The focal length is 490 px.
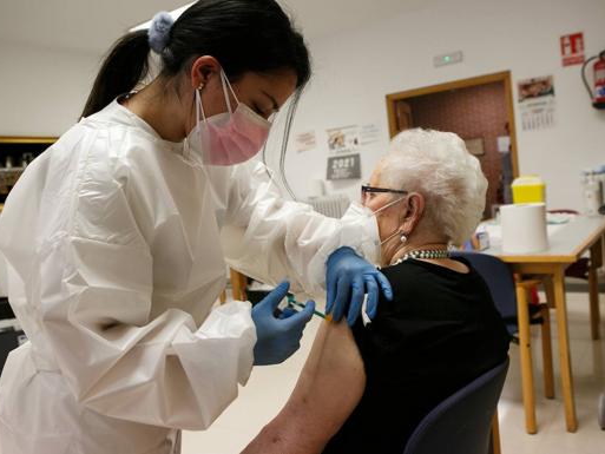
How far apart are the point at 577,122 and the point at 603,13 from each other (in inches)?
34.1

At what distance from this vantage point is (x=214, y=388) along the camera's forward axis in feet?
2.52

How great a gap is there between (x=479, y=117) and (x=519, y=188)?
4023mm

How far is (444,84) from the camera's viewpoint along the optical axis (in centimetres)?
471

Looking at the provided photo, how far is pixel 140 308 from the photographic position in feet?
2.68

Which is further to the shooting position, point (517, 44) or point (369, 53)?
point (369, 53)

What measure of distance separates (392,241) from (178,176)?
56cm

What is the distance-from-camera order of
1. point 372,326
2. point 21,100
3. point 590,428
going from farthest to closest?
point 21,100, point 590,428, point 372,326

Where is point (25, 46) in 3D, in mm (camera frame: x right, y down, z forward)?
(-2640, -1720, 4745)

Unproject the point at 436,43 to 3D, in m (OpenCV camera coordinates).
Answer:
(1.29, -1.77, 4.69)

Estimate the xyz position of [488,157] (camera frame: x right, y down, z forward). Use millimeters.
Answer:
(2482, -927, 6481)

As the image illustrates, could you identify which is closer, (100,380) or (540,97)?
(100,380)

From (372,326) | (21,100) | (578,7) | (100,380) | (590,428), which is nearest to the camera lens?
(100,380)

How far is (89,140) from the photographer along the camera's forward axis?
847 mm

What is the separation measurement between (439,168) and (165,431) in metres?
0.86

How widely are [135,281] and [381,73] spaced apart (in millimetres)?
4717

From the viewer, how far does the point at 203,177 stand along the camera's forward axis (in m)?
1.08

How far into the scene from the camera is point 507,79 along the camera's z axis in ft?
14.3

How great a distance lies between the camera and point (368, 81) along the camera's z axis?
519 centimetres

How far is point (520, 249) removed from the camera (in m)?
2.10

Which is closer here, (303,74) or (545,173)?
(303,74)

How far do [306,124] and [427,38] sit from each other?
166cm

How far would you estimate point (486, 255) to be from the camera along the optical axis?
2050 millimetres
